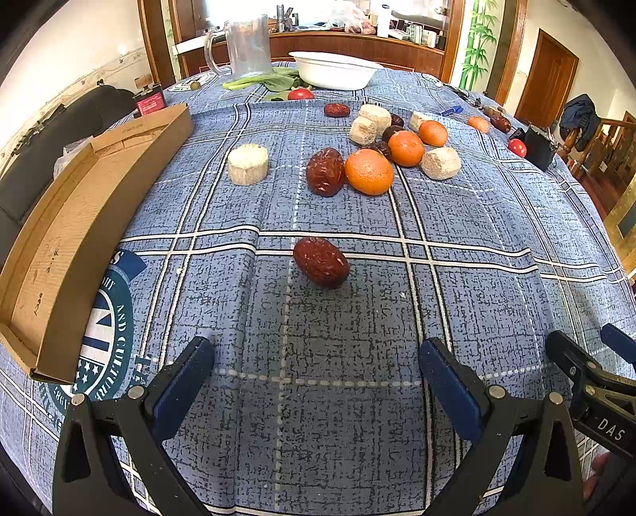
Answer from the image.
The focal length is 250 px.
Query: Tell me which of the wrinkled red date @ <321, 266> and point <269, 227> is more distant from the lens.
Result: That's point <269, 227>.
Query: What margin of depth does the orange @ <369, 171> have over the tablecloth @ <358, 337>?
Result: 3.7 cm more distance.
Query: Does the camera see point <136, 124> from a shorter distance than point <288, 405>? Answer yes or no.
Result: No.
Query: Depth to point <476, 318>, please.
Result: The depth is 11.7 cm.
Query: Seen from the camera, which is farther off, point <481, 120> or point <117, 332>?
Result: Point <481, 120> is farther.
